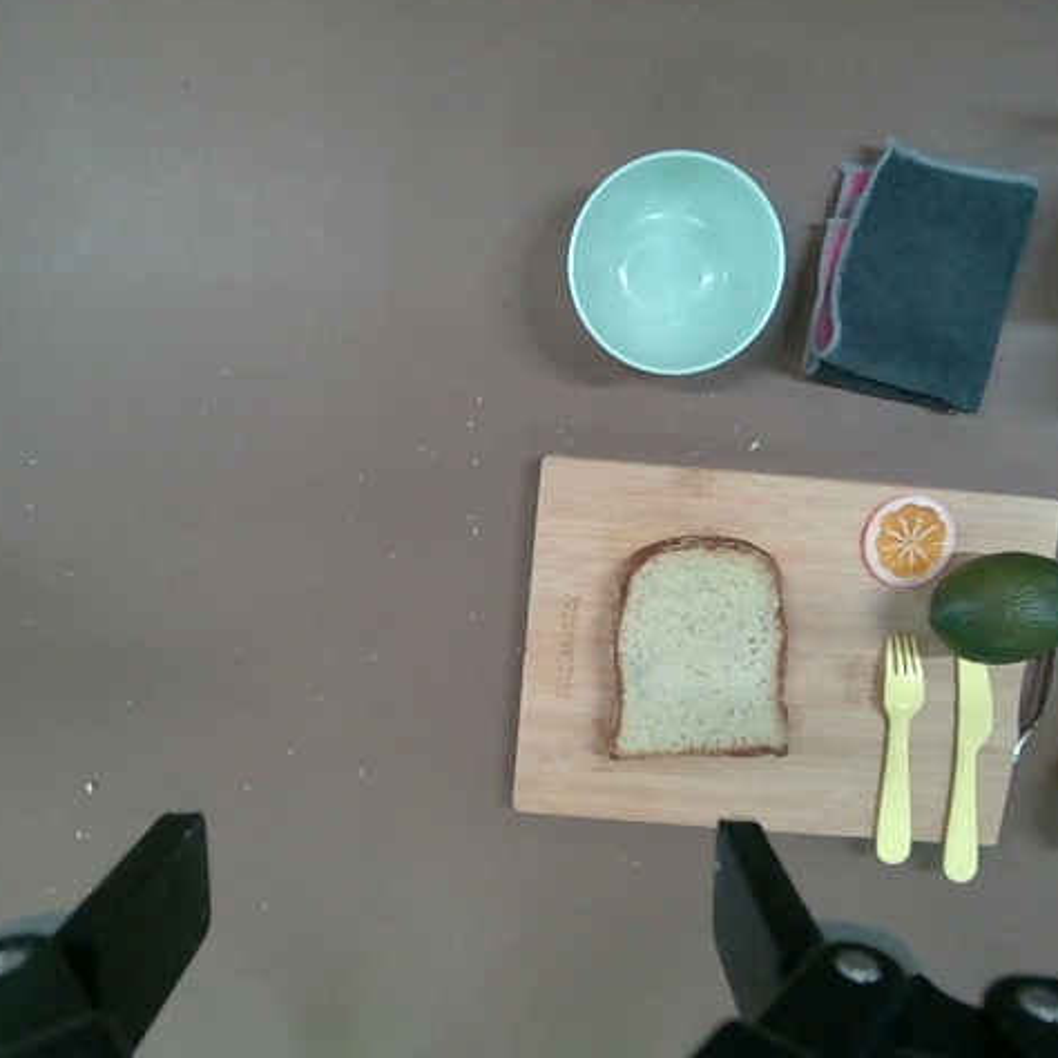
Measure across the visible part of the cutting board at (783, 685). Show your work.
Actual size ~ 23.6 cm
Opposite edges: (772, 830), (801, 478)
Size in the image = sqrt((801 - 772)**2 + (830 - 478)**2) = 353 px
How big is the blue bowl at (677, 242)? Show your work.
Actual size ~ 12.2 cm
Opposite edges: (676, 150), (676, 373)
Size in the image = 373 - 150 = 223 px
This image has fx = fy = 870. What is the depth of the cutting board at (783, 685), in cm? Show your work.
Distance = focal length * actual size / size in the image = 870 * 23.6 / 353 = 58.2 cm
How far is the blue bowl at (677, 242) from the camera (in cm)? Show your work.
Distance = focal length * actual size / size in the image = 870 * 12.2 / 223 = 47.6 cm
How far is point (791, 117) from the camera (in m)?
0.513
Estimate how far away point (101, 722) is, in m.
0.584
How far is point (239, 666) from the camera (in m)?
0.575
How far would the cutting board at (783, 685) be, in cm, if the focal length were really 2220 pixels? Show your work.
Distance = focal length * actual size / size in the image = 2220 * 23.6 / 353 = 148.4 cm
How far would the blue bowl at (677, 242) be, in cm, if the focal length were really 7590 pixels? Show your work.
Distance = focal length * actual size / size in the image = 7590 * 12.2 / 223 = 415.2 cm
